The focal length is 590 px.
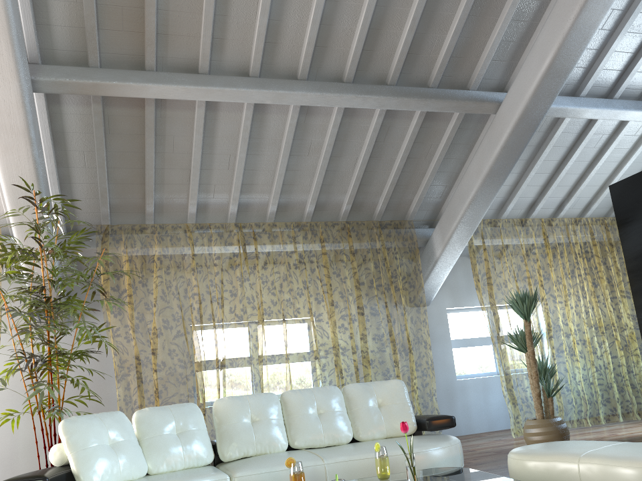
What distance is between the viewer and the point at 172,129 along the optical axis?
540 centimetres

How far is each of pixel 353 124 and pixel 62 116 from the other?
263 centimetres

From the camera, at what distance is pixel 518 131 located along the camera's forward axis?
5565 millimetres

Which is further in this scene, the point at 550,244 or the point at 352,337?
the point at 352,337

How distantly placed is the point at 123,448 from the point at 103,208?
301cm

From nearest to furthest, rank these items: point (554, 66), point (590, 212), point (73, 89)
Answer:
point (73, 89) < point (554, 66) < point (590, 212)

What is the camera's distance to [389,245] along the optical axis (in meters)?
12.4

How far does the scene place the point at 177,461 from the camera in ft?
12.1

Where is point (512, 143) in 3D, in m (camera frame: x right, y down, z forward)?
(1.83, -0.92, 5.68)

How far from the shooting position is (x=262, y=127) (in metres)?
5.61

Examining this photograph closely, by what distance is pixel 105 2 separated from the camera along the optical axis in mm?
4390

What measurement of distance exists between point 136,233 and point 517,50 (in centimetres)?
886

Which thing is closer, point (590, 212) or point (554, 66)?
point (554, 66)

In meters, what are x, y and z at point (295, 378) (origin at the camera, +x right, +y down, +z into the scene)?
(-0.50, 2.69, 11.52)

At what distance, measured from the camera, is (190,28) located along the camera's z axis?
4.69 meters

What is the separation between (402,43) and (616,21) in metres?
2.12

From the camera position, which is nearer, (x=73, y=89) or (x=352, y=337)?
(x=73, y=89)

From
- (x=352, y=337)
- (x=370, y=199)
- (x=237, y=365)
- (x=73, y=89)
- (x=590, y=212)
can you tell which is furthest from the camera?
(x=352, y=337)

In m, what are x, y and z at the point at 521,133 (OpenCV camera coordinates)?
(1.88, -1.01, 5.58)

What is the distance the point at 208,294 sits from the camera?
12.0m

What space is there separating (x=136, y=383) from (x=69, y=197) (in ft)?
21.4

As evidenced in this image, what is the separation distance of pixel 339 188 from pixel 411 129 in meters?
1.04

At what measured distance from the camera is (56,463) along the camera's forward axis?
11.0 feet
